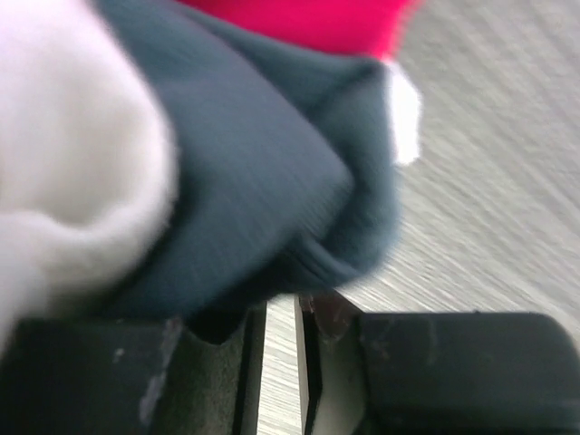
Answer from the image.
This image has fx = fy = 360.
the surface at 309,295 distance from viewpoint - 94 millimetres
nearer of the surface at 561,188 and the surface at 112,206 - the surface at 112,206
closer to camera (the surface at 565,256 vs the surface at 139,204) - the surface at 139,204
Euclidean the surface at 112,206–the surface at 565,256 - 214 millimetres
